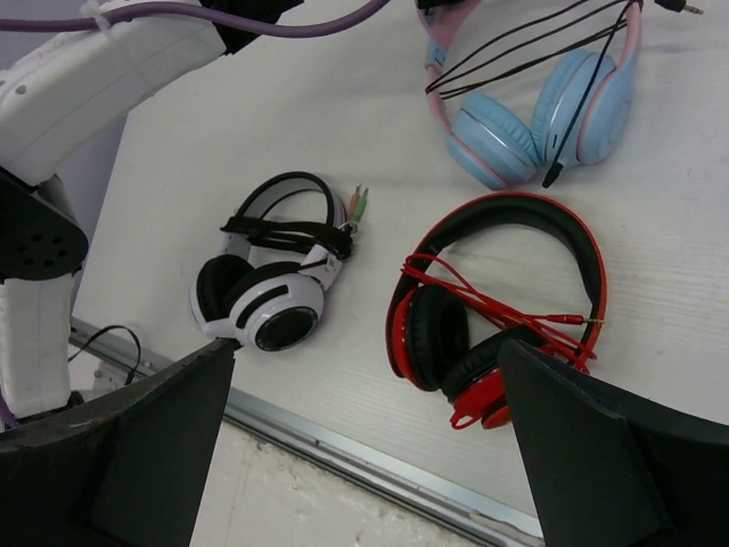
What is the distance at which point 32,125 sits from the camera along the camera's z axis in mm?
303

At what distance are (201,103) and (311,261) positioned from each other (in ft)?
1.281

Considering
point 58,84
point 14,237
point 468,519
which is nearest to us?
point 58,84

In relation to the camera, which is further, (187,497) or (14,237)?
(14,237)

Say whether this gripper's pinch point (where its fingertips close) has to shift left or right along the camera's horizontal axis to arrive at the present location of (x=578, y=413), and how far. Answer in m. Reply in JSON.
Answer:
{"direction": "right", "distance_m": 0.046}

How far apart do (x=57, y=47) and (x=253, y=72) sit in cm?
34.1

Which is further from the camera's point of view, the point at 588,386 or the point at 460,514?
the point at 460,514

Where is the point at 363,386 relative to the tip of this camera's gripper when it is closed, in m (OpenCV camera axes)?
(-0.004, 0.086, 0.294)

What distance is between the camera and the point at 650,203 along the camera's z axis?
345 mm

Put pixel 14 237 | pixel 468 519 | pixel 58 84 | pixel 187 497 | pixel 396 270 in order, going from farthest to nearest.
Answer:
pixel 396 270
pixel 468 519
pixel 14 237
pixel 58 84
pixel 187 497

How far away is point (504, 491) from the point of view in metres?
0.361

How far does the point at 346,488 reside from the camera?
42.9 centimetres

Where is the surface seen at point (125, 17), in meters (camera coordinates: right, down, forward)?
(-0.165, -0.175, 0.299)

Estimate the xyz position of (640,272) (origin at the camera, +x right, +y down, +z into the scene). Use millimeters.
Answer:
(207, -3, 340)

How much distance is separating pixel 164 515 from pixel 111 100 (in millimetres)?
321

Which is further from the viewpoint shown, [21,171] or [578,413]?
[21,171]

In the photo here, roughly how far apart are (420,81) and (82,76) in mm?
311

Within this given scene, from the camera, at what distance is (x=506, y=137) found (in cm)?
34.7

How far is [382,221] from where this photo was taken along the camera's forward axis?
0.467 meters

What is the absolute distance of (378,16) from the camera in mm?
520

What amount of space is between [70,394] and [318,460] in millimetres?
290

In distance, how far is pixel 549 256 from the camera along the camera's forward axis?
37.5 centimetres

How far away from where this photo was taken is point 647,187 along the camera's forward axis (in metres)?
0.348

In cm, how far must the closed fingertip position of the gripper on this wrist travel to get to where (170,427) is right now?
6.5

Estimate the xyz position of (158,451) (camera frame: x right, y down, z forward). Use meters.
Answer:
(-0.046, 0.038, 0.098)

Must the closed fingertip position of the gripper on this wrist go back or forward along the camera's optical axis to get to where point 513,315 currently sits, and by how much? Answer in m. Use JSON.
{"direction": "forward", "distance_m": 0.180}

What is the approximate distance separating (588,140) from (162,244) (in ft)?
1.870
